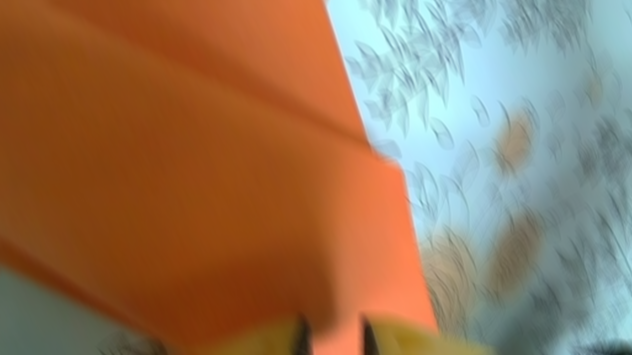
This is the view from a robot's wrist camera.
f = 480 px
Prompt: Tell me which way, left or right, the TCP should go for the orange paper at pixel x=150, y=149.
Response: left

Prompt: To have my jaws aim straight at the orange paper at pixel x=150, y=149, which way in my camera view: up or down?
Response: up

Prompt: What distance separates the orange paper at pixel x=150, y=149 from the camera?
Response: 6.7 cm

